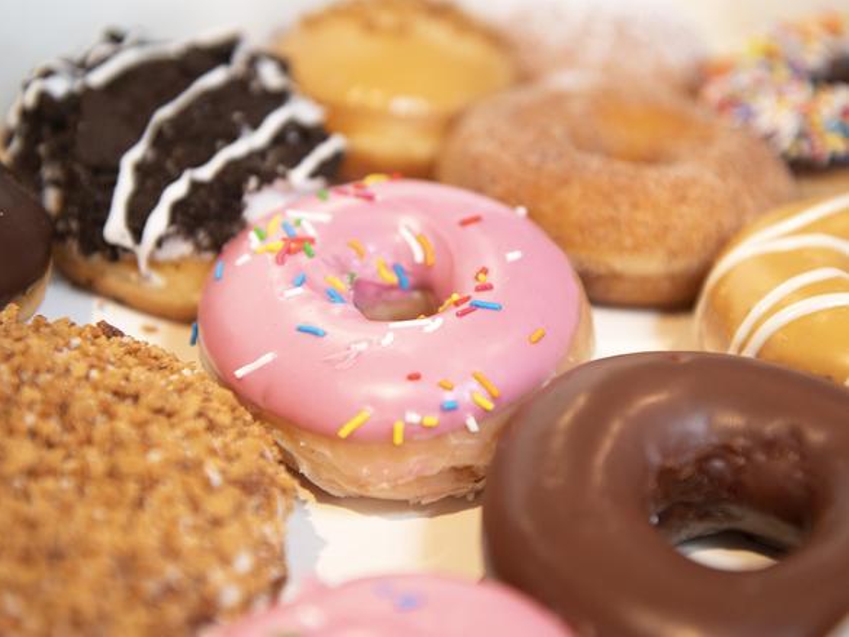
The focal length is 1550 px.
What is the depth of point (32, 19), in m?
0.406
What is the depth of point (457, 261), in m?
0.354
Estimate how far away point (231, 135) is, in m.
0.386
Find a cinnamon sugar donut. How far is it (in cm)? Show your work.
Position in the image: (620, 180)
Endpoints: (452, 134), (788, 198)
Span in pixels = sqrt((788 - 452)^2 + (198 - 134)^2) = 342 px
Real span: about 8.8 cm
Depth = focal length * real span / span in pixels = 1550 * 8.8 / 342 = 39.9 cm
